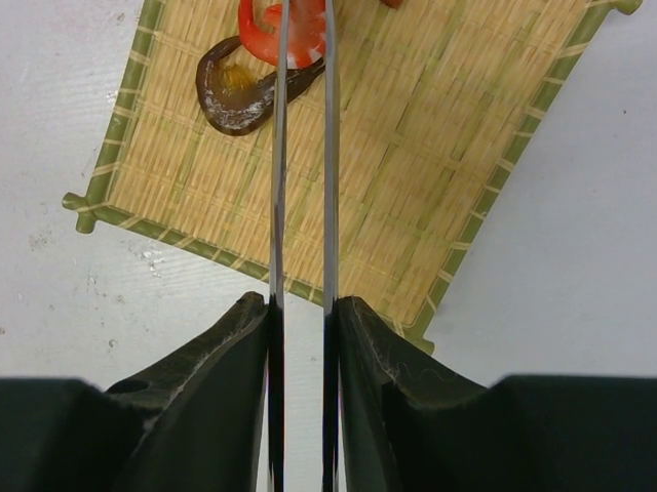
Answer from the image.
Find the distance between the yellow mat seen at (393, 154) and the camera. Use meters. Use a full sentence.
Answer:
Seen from the camera, the yellow mat seen at (393, 154) lies at a depth of 0.249 meters.
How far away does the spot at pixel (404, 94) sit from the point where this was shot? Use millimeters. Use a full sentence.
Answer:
The z-distance from the camera to the spot at pixel (404, 94) is 239 millimeters.
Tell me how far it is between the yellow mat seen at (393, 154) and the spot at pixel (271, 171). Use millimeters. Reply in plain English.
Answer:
Straight-line distance, the yellow mat seen at (393, 154) to the spot at pixel (271, 171): 69 millimeters.
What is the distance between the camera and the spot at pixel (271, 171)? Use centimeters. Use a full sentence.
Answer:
The spot at pixel (271, 171) has a depth from the camera of 25.2 centimeters.
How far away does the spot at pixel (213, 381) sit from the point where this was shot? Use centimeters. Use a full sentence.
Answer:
The spot at pixel (213, 381) appears at a camera distance of 7.4 centimeters.
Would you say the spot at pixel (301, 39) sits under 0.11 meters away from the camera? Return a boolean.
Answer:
false
